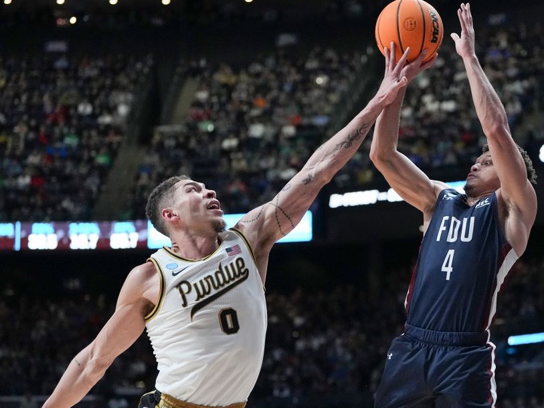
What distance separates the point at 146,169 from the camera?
2160 centimetres

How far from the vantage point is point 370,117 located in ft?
15.7

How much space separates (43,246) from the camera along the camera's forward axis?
2033 cm

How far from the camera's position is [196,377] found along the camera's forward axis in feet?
13.9

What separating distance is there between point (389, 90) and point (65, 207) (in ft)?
55.1

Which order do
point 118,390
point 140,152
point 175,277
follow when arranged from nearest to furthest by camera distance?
point 175,277 → point 118,390 → point 140,152

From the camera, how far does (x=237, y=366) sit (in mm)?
4276

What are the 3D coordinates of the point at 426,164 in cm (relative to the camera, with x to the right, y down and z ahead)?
(323, -83, 1934)

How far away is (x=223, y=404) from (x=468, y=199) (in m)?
1.78

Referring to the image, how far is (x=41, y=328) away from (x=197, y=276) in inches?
684

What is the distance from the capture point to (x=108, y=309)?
74.1ft

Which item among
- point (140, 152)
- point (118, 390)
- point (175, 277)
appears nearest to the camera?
point (175, 277)

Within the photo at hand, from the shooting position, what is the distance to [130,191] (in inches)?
827

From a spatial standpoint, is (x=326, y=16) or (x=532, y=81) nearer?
(x=532, y=81)

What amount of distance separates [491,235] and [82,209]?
16762 mm

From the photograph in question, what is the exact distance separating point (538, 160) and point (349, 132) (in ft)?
47.9

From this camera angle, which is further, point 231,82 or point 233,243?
point 231,82

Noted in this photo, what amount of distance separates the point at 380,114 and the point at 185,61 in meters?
22.7

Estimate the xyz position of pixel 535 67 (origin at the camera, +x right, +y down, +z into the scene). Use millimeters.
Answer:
(6082, -3158, 21256)

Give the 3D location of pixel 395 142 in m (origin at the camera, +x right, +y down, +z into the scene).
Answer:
(0.69, -0.34, 5.16)

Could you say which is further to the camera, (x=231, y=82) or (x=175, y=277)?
(x=231, y=82)

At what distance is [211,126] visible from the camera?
22.5 metres

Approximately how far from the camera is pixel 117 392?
59.8ft
